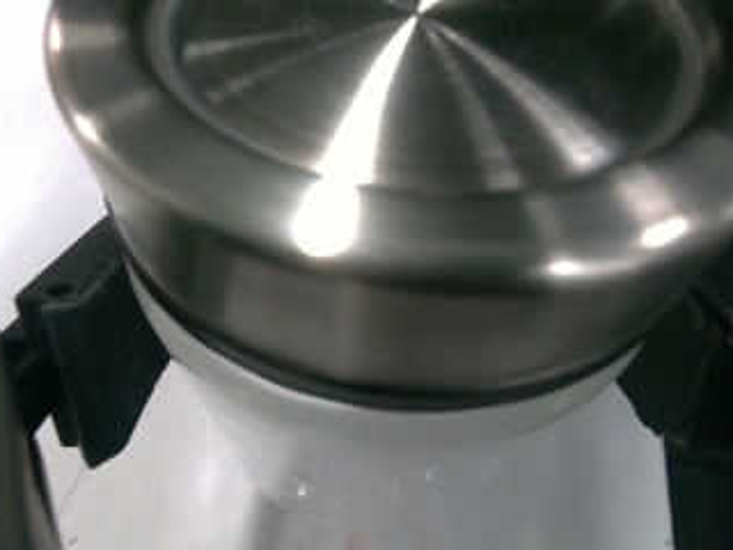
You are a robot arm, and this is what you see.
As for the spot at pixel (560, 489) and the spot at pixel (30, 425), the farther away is the spot at pixel (560, 489).
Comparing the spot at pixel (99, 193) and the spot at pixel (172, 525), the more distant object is the spot at pixel (99, 193).
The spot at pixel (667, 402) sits 84 millimeters from the camera.
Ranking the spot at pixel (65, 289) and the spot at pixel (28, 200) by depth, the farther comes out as the spot at pixel (28, 200).
